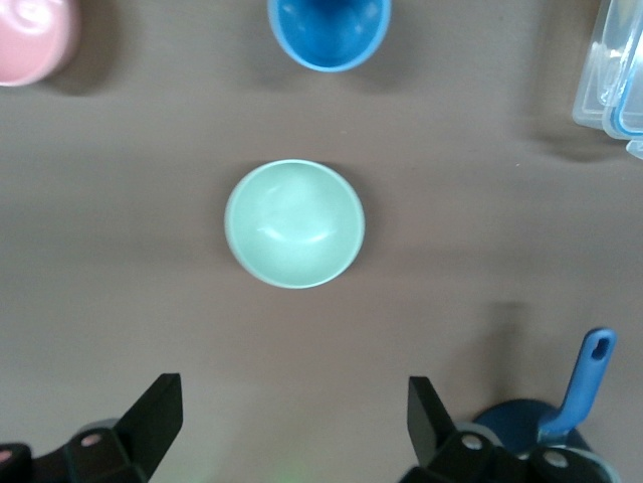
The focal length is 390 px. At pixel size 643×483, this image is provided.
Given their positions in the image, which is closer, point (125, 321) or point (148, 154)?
point (148, 154)

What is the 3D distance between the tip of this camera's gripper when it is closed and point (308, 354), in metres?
0.355

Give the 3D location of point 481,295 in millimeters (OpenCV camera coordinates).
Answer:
(192, 63, 471)

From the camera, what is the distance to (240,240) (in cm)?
40.4

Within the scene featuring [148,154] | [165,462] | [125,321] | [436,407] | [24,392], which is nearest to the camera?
[436,407]

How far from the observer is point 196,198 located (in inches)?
17.11

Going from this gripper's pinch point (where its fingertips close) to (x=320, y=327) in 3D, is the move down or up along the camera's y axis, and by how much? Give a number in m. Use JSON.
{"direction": "down", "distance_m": 0.047}

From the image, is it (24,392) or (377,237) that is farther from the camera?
(24,392)

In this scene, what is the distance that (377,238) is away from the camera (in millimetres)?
449

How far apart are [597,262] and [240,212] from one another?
413mm

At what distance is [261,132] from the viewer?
1.337 feet

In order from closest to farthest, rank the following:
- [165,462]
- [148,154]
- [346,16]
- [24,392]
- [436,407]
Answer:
[436,407] < [346,16] < [148,154] < [24,392] < [165,462]

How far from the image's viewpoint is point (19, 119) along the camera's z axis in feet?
1.326

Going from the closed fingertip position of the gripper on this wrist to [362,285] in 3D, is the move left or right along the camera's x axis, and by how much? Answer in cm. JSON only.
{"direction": "right", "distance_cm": 5.7}

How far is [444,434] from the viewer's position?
11.2cm

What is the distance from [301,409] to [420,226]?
0.304 metres

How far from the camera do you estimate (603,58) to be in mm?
332

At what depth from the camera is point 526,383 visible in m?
0.518

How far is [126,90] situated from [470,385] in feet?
1.788

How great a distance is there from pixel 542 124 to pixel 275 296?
0.350 metres

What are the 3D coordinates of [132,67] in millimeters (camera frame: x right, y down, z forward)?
(-191, -175, 384)

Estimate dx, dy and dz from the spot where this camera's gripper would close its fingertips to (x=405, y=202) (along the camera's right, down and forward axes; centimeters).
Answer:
(10.1, -10.4, 26.8)

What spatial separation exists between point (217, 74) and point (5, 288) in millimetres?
378

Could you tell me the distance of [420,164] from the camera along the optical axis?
1.363 ft

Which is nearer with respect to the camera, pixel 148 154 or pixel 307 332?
pixel 148 154

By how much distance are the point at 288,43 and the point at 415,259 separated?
0.274 metres

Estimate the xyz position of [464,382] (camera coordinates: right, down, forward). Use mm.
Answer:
(189, 188, 520)
